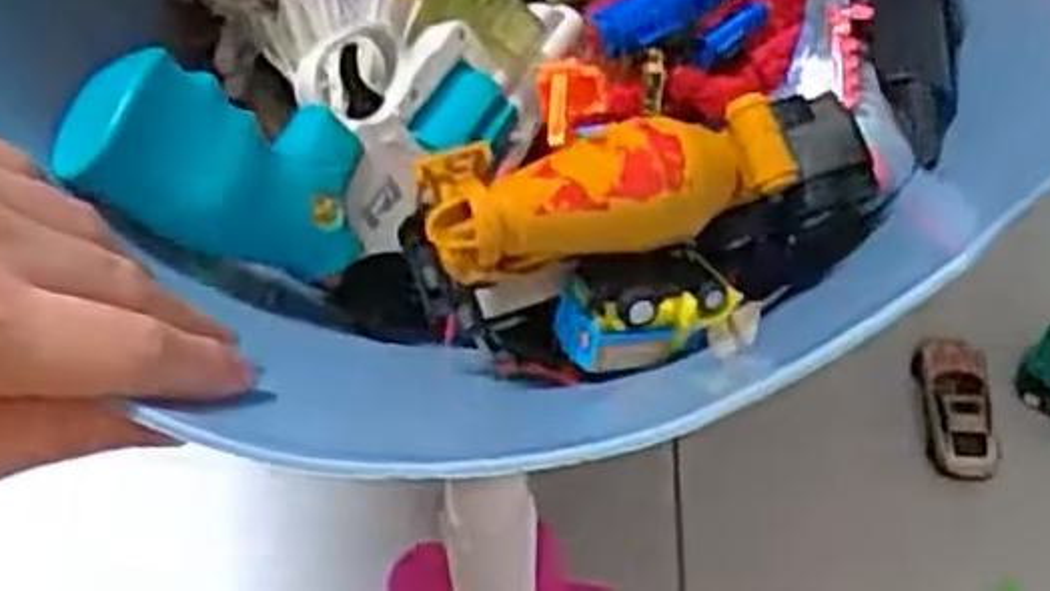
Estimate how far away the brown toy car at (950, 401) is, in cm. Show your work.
Edges: (944, 336), (965, 481)
Real size ≈ 6.8 cm
Size in pixels = sqrt((965 - 944)^2 + (481 - 336)^2) = 147 px
Focal length ≈ 1330 px
Distance = focal length * real size / size in pixels = 1330 * 6.8 / 147 = 61.5 cm
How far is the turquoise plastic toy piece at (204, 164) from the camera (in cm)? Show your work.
Edges: (55, 131), (360, 242)
Real size ≈ 10.6 cm
Size in pixels = sqrt((360 - 55)^2 + (242 - 131)^2) = 325 px
Distance = focal length * real size / size in pixels = 1330 * 10.6 / 325 = 43.4 cm
